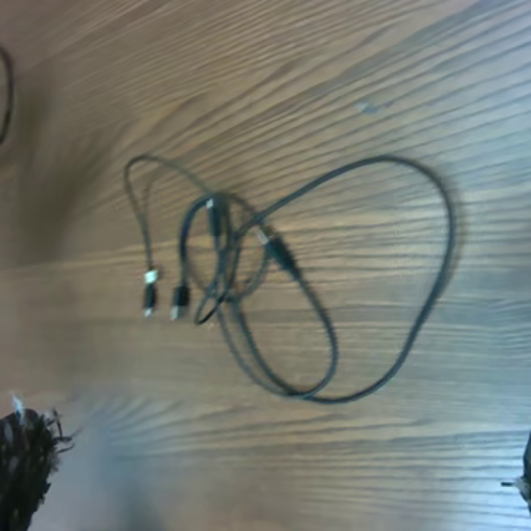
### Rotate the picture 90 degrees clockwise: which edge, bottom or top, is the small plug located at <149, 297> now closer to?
top

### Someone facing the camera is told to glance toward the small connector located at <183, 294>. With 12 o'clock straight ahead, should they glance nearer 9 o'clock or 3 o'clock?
3 o'clock

